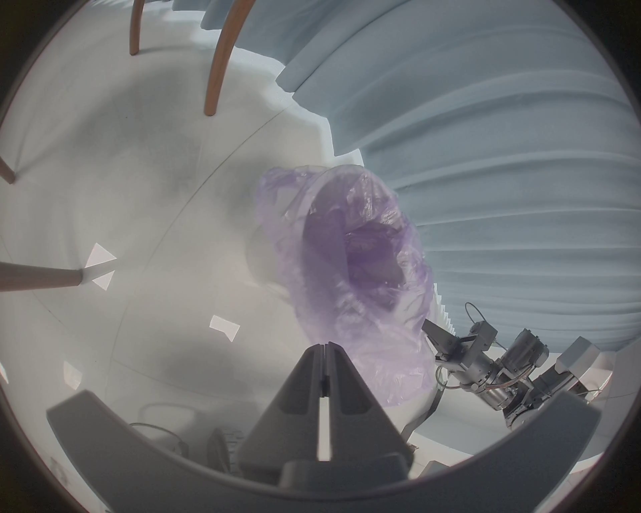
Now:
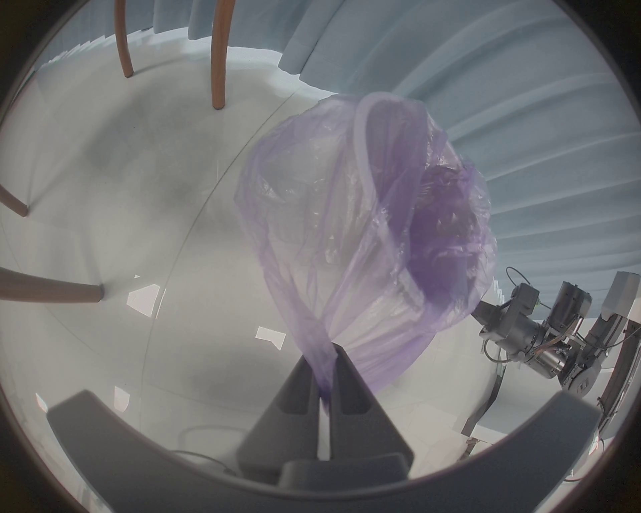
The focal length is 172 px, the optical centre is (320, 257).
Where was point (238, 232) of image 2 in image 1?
[208, 239]
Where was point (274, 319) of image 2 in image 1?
[230, 317]
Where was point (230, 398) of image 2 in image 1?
[186, 380]
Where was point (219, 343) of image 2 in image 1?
[181, 332]
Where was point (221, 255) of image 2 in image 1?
[191, 257]
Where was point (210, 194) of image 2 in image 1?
[188, 201]
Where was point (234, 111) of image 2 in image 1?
[223, 119]
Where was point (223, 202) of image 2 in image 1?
[198, 210]
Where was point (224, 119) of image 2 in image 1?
[212, 127]
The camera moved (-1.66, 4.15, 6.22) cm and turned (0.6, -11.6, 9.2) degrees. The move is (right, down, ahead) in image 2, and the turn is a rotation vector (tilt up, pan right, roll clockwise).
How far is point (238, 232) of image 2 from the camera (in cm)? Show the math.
In image 1: (208, 239)
Lens distortion: too large to triangulate
Depth by eye ≈ 27.8 cm
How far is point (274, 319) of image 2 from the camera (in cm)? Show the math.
In image 1: (230, 317)
Lens distortion: too large to triangulate
Depth by eye ≈ 29.1 cm
